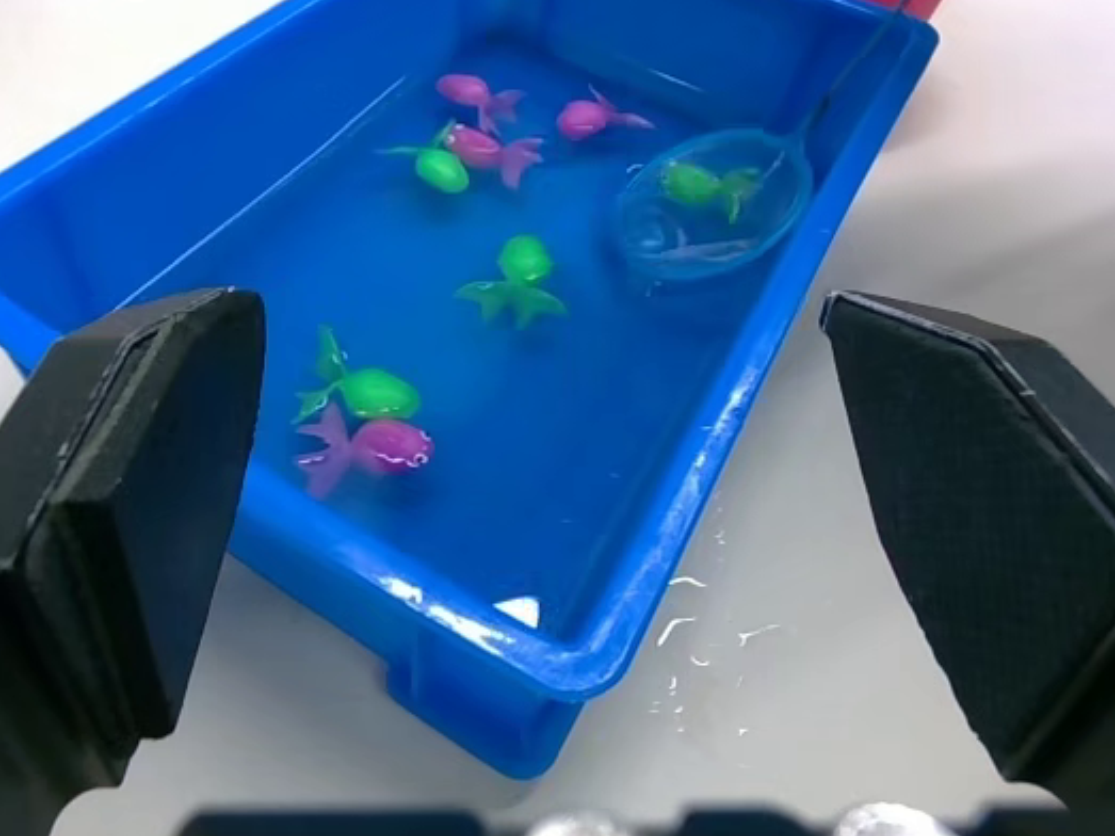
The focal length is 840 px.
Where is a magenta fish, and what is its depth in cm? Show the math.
Position in the image: (463, 88)
Endpoints: (438, 90), (515, 116)
Apparent size = sqrt((515 - 438)^2 + (116 - 90)^2) = 81 px
True size ≈ 3.4 cm
Depth = focal length * true size / apparent size = 840 * 3.4 / 81 = 35.3 cm
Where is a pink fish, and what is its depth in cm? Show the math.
Position in the image: (384, 448)
Endpoints: (298, 459), (408, 424)
Apparent size = sqrt((408 - 298)^2 + (459 - 424)^2) = 115 px
True size ≈ 3.3 cm
Depth = focal length * true size / apparent size = 840 * 3.3 / 115 = 24.1 cm
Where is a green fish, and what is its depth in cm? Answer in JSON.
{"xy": [525, 263], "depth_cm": 29.2}
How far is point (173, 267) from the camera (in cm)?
27.2
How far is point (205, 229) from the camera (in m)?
0.279
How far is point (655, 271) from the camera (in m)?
0.301
